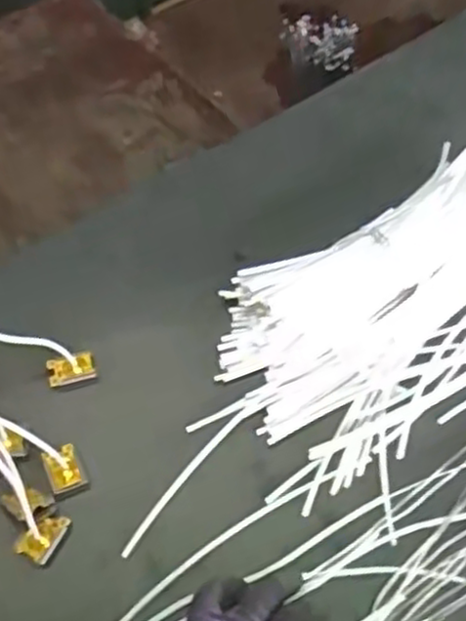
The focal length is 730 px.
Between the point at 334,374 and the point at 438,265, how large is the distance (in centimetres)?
13.0

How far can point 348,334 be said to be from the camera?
1.849ft

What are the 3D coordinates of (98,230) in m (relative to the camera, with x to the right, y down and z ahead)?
(-0.117, -0.068, 0.646)

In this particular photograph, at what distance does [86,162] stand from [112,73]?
25.8cm

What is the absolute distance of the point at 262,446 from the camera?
527mm

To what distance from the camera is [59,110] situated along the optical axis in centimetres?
157.4

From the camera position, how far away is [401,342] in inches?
22.35

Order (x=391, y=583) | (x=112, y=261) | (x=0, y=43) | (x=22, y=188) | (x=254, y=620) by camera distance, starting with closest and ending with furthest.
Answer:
(x=254, y=620) → (x=391, y=583) → (x=112, y=261) → (x=22, y=188) → (x=0, y=43)

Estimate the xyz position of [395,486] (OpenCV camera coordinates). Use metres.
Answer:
(0.114, 0.124, 0.501)

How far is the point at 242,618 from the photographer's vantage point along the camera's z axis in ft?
1.37

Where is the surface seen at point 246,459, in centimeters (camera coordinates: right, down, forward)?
(1.0, 10.9, 52.5)

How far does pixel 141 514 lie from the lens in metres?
0.51

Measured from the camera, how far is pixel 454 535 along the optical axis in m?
0.48

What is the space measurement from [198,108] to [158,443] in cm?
129.7

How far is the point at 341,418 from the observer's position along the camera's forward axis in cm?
52.6

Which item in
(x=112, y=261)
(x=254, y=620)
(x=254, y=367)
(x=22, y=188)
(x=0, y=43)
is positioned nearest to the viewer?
(x=254, y=620)

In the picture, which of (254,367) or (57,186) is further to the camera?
(57,186)

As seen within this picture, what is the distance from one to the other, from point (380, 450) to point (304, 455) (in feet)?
0.18

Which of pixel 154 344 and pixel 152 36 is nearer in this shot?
pixel 154 344

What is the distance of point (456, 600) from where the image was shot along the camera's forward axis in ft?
1.49

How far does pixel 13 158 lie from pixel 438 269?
3.906 ft

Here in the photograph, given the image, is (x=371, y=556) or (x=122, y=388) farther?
(x=122, y=388)

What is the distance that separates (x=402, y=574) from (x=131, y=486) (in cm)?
20.1
